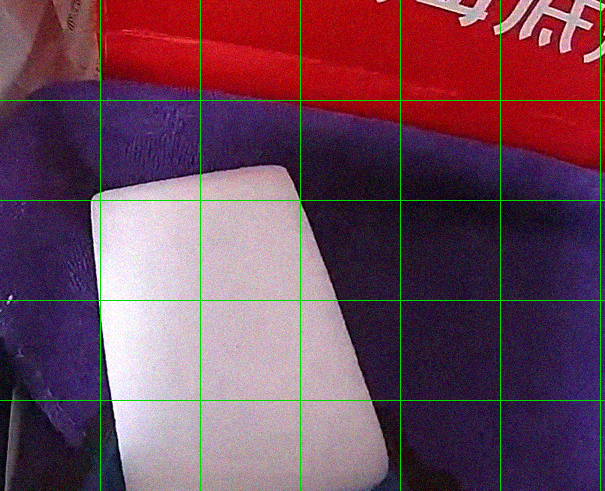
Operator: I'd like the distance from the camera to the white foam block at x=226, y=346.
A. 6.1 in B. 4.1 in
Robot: B
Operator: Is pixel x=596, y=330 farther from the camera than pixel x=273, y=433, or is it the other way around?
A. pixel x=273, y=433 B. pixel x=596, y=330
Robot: B
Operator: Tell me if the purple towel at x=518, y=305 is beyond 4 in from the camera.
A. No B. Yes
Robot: B
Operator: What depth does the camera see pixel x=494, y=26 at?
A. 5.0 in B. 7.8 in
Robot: A
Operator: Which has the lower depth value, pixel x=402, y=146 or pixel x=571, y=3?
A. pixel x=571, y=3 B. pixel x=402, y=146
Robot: A
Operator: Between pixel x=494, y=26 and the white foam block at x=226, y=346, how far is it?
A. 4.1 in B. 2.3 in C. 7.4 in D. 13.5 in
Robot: A
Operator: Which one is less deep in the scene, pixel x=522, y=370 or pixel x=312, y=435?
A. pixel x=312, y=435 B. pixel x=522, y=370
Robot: A
